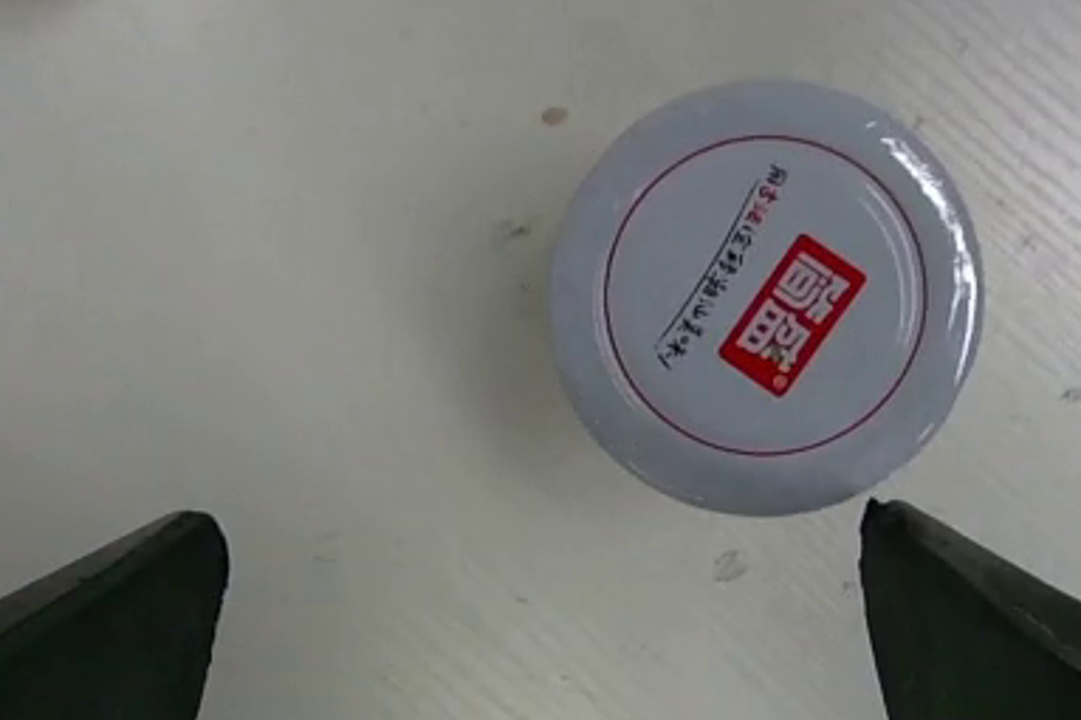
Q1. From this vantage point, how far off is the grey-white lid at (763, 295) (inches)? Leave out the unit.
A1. 6

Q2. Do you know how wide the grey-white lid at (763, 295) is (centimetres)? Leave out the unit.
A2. 6

